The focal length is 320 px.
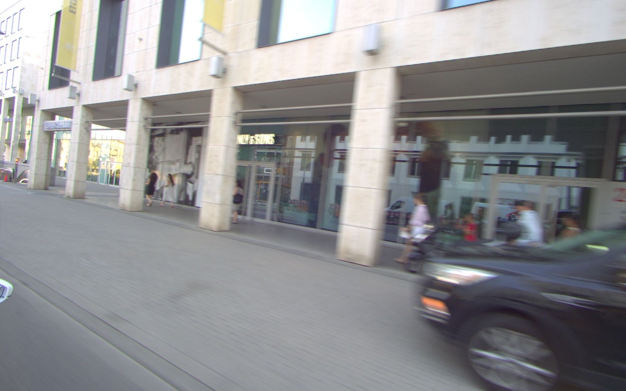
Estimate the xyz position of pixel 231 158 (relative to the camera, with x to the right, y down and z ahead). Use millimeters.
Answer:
(-2543, -1355, 9889)

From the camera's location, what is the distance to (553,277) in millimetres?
2536

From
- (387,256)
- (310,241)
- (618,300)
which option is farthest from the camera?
(310,241)

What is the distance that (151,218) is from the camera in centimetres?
1137

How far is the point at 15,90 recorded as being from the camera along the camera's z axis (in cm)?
3931

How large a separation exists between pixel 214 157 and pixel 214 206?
146 centimetres

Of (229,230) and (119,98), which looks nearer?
(229,230)

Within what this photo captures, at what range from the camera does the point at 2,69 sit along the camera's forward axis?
1686 inches

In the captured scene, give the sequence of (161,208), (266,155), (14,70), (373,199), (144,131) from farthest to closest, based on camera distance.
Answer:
(14,70) → (266,155) → (161,208) → (144,131) → (373,199)

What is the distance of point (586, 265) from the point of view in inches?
99.2

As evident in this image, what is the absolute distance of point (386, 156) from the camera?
23.5ft

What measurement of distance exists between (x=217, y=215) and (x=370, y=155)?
510cm

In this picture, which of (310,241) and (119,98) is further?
(119,98)

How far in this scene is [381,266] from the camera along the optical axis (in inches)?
287

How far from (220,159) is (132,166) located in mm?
4935

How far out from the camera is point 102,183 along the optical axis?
111 feet

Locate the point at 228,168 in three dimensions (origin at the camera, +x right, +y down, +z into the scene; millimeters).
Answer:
(-2643, -1051, 9842)

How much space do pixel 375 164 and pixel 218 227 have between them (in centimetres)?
523

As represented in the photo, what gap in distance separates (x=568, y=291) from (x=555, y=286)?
0.11 metres

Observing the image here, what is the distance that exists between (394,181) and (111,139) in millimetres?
29200

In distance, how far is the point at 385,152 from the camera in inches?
278

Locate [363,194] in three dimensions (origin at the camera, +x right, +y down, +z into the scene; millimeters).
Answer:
(1104, -205, 7206)

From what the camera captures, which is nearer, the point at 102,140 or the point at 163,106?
the point at 163,106
